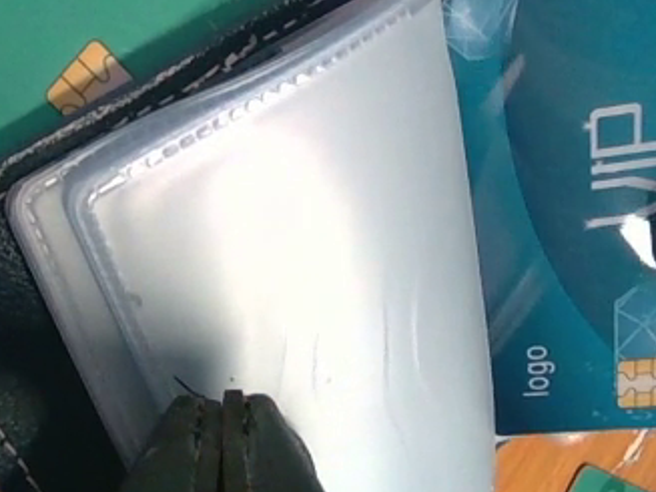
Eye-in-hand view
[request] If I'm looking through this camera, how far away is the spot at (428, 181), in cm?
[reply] It's about 10.9 centimeters away.
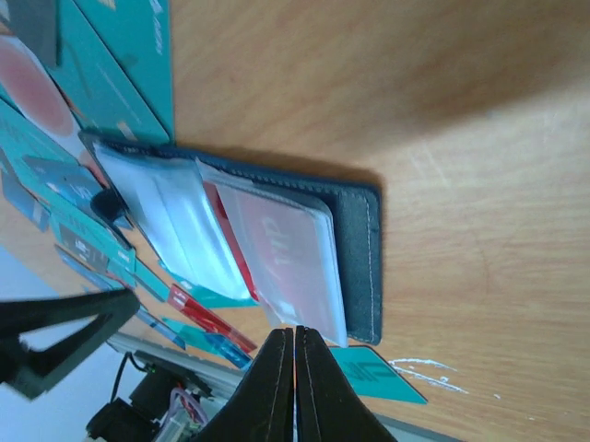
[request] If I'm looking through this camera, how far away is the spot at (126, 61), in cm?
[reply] It's about 13.2 centimeters away.
